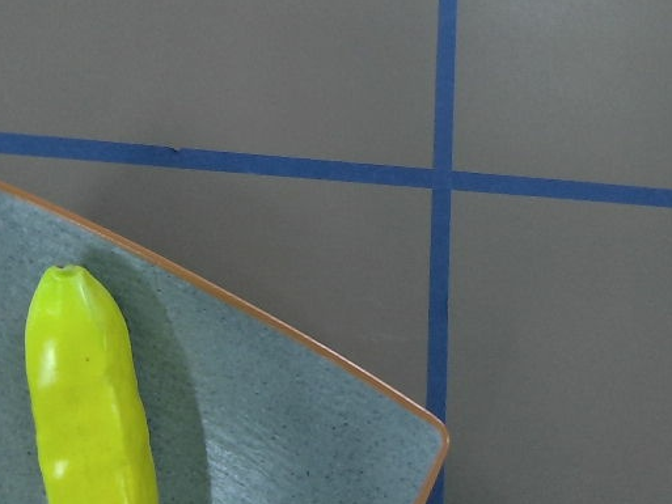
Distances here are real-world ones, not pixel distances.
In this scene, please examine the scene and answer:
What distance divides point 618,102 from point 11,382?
1.067ft

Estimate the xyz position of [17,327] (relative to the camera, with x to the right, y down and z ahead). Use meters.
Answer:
(-0.122, 0.029, 0.234)

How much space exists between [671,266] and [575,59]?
4.88 inches

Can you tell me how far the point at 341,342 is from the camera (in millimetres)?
299

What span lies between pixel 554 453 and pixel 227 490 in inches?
6.50

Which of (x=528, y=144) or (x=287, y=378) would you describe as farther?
(x=528, y=144)

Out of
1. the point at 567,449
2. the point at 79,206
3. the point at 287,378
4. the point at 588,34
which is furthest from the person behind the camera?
the point at 588,34

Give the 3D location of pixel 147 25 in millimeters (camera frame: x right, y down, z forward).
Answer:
(-94, -113, 301)

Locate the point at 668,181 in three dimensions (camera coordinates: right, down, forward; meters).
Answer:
(0.183, -0.039, 0.331)

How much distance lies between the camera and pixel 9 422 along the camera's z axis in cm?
23.7

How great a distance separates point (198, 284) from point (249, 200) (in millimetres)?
77

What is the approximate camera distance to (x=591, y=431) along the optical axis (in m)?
0.312

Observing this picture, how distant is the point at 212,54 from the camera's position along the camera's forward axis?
30.4 cm

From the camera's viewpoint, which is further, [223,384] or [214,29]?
[214,29]

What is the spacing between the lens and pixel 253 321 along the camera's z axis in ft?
0.772

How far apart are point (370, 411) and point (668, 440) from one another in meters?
0.182

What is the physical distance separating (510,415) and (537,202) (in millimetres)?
111

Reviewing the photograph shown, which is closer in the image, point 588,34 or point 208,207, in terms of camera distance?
point 208,207

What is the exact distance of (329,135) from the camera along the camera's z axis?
30.8 centimetres

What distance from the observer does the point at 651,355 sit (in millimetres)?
320

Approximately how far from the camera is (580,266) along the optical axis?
32.0cm

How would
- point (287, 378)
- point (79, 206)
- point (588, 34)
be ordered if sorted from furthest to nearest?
point (588, 34) > point (79, 206) > point (287, 378)

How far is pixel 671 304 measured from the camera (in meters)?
0.325
